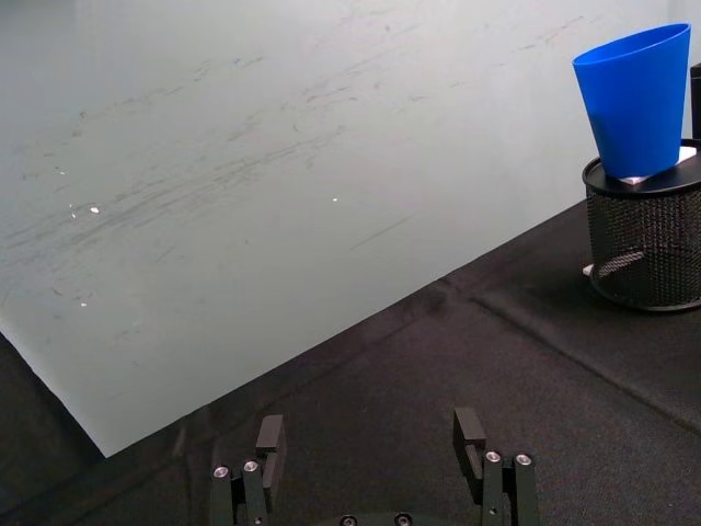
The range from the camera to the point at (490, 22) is 710 mm.
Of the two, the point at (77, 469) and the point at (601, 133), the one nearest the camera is the point at (601, 133).
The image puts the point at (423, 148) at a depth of 734 mm.
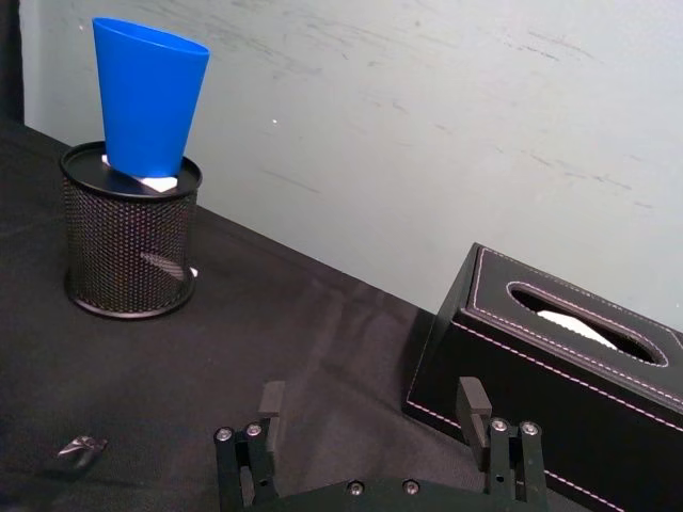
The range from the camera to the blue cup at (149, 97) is 234 mm.
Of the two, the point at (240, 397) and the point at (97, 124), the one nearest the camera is the point at (240, 397).
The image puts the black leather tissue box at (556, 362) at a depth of 244 mm.
